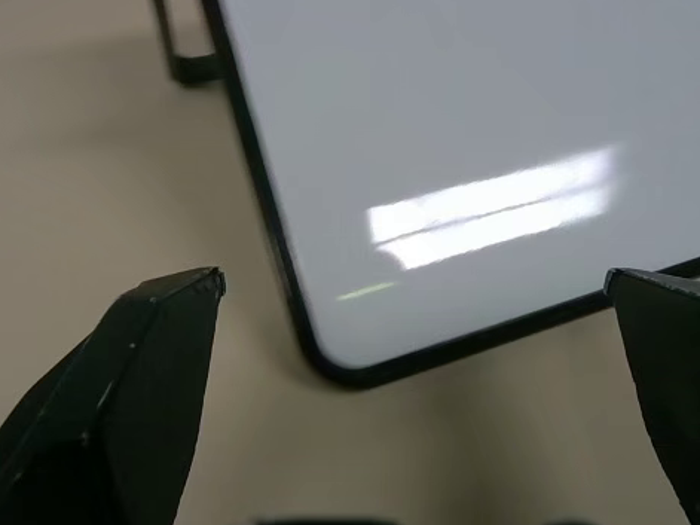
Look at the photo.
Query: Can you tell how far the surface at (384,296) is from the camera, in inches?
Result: 5.0 inches.
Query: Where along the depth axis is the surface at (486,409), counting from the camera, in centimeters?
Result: 12.6 centimeters.
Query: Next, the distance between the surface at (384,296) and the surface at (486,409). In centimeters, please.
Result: 3.3 centimeters.
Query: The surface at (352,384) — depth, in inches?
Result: 4.9 inches.
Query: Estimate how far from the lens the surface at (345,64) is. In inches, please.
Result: 5.4 inches.
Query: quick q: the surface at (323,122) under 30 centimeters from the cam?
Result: Yes.
